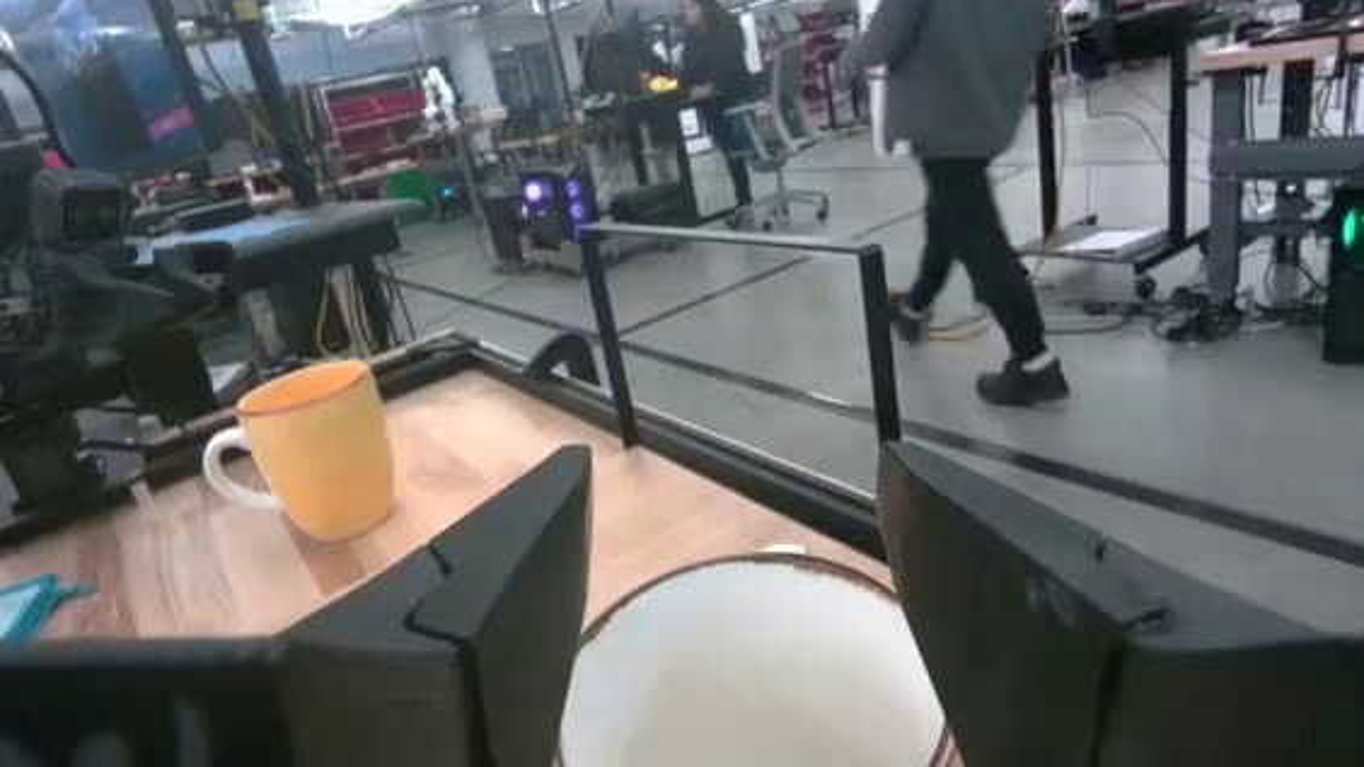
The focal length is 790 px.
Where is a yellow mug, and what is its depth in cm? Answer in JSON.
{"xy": [310, 431], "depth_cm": 48.5}
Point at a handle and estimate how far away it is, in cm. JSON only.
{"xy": [214, 465], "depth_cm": 55.1}
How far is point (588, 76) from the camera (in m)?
4.911
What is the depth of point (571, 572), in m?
0.089
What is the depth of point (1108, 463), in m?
1.885
